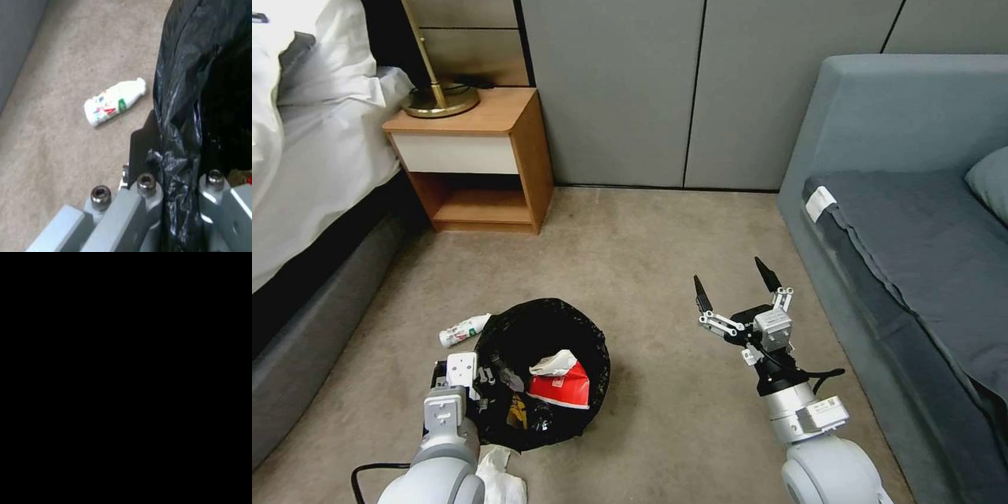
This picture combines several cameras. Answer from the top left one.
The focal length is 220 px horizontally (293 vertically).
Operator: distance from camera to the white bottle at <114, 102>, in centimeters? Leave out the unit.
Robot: 50.6
